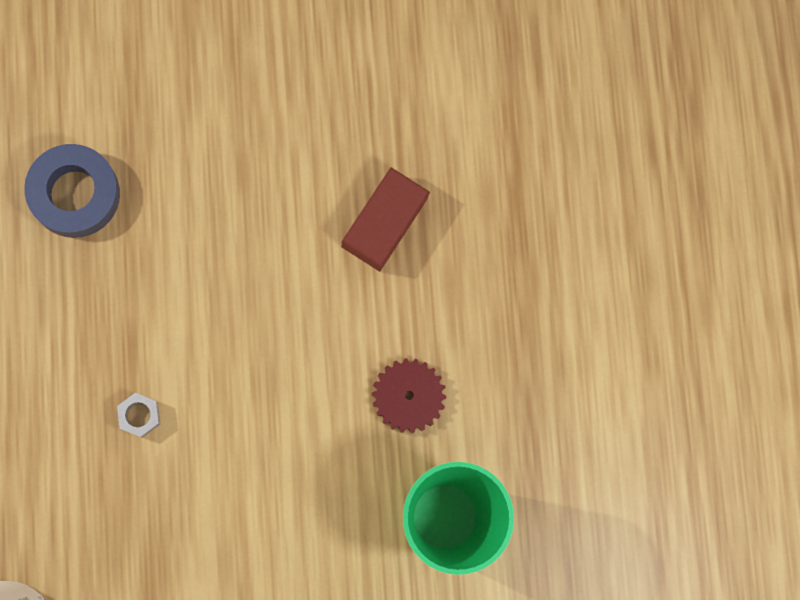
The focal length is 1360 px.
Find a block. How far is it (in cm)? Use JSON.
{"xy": [385, 219], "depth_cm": 92.0}
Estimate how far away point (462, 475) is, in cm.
86.3
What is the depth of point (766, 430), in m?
0.940
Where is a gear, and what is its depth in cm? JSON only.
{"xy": [414, 384], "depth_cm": 92.1}
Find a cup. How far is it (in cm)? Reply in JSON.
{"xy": [458, 518], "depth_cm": 91.4}
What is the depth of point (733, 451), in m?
0.937
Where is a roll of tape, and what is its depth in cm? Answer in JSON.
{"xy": [57, 168], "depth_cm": 91.8}
